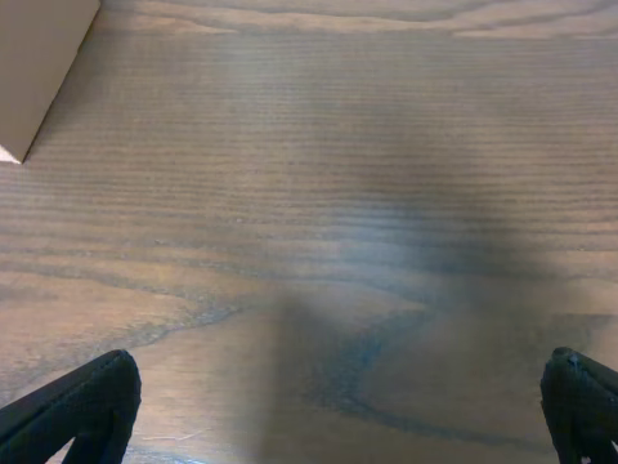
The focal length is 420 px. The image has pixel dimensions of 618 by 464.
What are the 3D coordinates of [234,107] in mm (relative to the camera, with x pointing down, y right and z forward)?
(-71, -42, 241)

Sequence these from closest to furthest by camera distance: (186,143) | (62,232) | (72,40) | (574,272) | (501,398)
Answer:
(501,398)
(574,272)
(62,232)
(186,143)
(72,40)

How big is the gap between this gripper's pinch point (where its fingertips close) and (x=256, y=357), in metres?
0.088

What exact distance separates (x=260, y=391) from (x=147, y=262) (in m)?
0.081

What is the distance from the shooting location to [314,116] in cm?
23.4

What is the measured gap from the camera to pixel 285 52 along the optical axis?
0.851 ft

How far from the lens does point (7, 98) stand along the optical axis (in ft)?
0.711

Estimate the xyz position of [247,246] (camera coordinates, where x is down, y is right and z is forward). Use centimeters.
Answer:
(0.7, -2.8, 20.0)

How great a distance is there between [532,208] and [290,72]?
0.156 m

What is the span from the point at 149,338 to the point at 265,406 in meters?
0.058

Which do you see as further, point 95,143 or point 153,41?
point 153,41

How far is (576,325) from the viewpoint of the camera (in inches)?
6.79

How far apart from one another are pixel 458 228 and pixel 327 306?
0.242 ft

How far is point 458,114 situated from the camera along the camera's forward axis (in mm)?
229

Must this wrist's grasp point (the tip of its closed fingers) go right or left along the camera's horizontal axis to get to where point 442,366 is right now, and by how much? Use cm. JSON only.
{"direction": "right", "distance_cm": 4.9}

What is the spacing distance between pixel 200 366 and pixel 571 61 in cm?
26.9

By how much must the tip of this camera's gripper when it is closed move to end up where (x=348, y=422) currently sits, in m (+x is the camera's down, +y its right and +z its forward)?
(0.040, 0.009, 0.068)

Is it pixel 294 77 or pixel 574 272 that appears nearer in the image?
pixel 574 272

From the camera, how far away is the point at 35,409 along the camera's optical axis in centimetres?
7.0

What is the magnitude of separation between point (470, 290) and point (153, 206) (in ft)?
0.517

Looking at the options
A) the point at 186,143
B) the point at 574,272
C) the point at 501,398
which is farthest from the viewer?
the point at 186,143

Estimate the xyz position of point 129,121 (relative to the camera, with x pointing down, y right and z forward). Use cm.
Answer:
(-6.2, -10.0, 24.0)

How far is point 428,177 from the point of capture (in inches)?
8.33

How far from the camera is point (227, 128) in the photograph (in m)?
0.234

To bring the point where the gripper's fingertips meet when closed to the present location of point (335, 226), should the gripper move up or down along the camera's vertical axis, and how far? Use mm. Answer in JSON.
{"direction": "up", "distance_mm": 37}

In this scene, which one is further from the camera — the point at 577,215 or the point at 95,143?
the point at 95,143

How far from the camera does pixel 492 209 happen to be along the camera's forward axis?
201 mm
